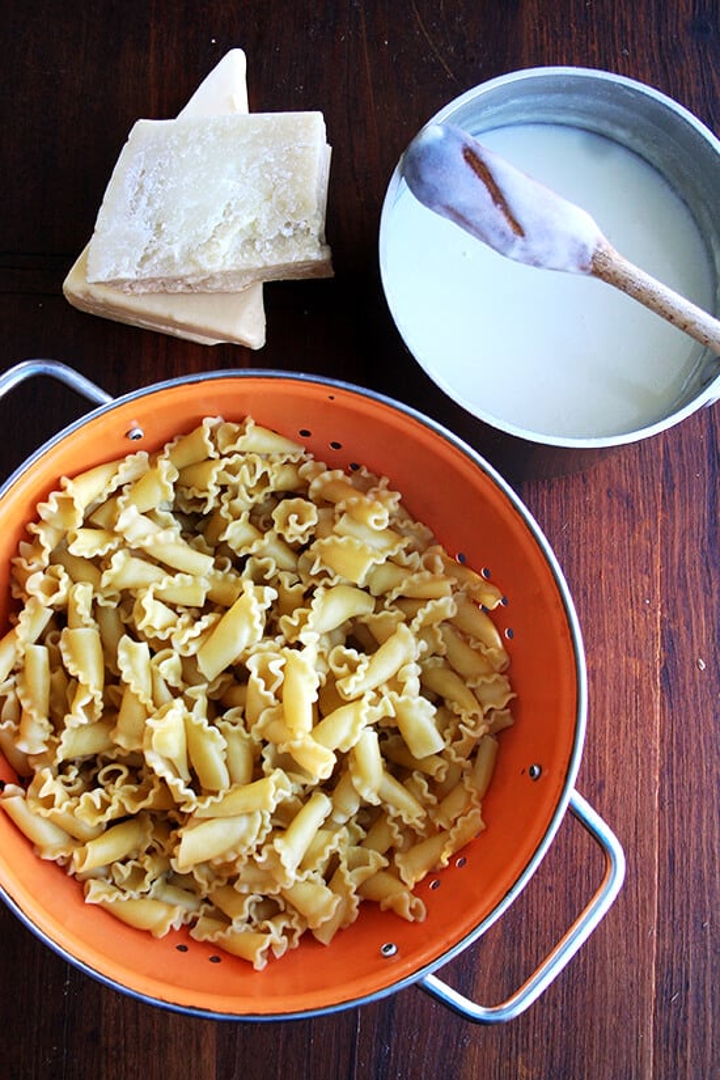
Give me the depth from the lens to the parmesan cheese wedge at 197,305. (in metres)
0.763 m.
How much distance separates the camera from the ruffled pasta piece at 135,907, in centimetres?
72.0 cm.
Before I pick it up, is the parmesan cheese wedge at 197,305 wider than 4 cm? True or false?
True.
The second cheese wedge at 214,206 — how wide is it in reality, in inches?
4.3 in.
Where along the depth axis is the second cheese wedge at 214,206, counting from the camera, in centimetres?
74.7 cm.
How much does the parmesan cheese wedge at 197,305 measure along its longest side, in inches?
5.2 in.
